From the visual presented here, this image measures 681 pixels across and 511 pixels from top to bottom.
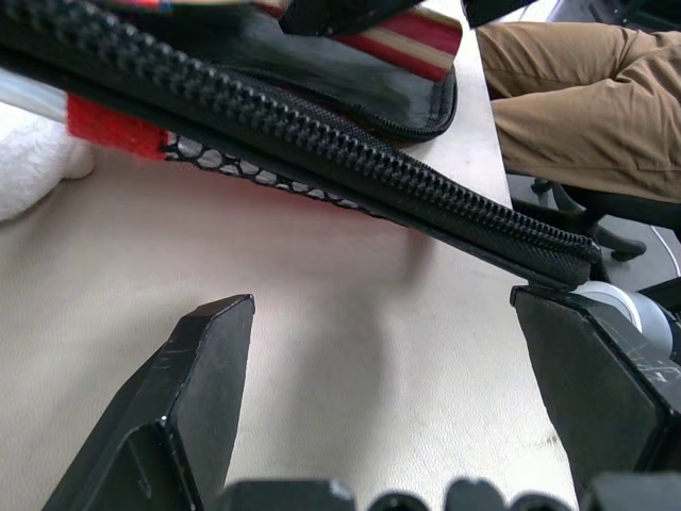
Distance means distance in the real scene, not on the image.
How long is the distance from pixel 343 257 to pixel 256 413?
6.5 cm

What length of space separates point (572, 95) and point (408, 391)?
0.680m

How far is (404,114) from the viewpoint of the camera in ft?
0.661

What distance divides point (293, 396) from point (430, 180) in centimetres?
8.2

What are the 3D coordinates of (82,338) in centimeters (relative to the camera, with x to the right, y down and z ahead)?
(-7.8, 2.4, 12.4)

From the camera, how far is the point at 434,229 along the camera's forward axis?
81mm

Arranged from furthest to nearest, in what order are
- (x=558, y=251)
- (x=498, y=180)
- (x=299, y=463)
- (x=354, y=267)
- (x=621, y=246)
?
(x=621, y=246) → (x=498, y=180) → (x=354, y=267) → (x=299, y=463) → (x=558, y=251)

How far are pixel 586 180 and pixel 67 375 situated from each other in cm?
74.4

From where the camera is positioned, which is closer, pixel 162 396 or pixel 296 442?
pixel 162 396

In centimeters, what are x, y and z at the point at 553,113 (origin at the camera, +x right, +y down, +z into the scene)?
(32.7, -22.7, 64.5)

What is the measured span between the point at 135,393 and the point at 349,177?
4.8cm

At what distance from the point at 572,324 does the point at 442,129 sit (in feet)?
0.453

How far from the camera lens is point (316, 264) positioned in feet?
0.513

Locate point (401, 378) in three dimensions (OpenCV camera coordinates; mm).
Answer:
(20, 40, 139)

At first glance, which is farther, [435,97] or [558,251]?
[435,97]

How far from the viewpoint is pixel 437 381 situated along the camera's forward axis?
0.465 feet

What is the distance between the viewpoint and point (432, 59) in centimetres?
19.4

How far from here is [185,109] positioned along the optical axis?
6.2cm

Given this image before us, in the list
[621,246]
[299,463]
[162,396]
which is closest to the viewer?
[162,396]

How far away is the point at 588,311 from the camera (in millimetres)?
77

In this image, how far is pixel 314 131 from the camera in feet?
0.228

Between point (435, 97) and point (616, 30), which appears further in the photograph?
point (616, 30)

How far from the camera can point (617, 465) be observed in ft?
0.215
